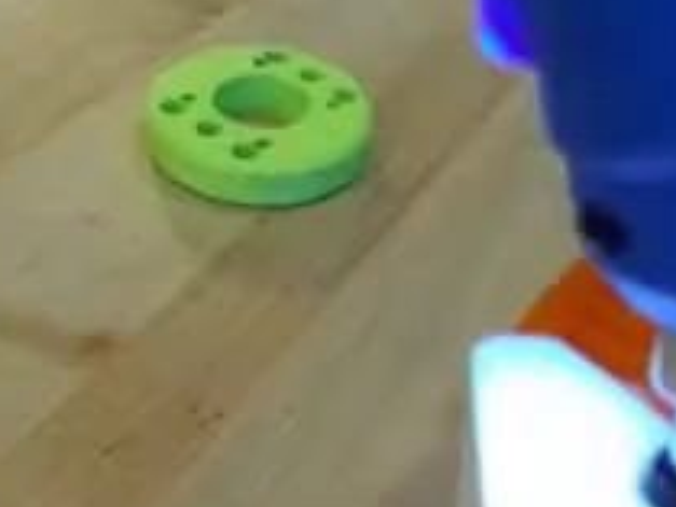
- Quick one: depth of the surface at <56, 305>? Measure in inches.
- 15.7 inches
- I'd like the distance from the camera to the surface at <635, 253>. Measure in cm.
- 10.6 centimeters
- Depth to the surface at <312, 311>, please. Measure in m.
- 0.407 meters
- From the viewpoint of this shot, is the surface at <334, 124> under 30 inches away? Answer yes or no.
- yes
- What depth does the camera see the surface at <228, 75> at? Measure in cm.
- 47.7 centimeters
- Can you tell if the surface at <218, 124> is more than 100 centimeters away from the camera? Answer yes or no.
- no
